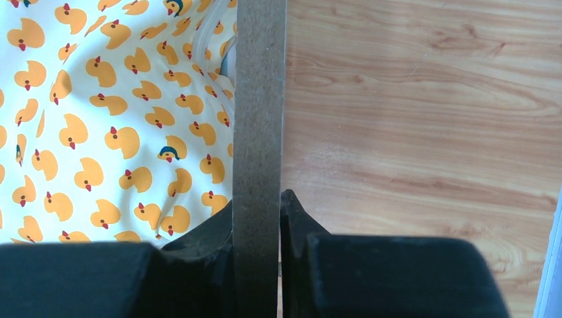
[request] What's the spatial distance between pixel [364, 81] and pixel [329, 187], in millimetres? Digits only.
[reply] 132
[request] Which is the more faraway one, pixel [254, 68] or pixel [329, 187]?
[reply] pixel [329, 187]
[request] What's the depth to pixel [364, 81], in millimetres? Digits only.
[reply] 335
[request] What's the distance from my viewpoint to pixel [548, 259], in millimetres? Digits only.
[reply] 350
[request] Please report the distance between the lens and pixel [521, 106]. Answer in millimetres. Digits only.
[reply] 334
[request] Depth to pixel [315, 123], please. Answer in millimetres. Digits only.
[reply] 340
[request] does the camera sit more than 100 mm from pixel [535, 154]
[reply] yes
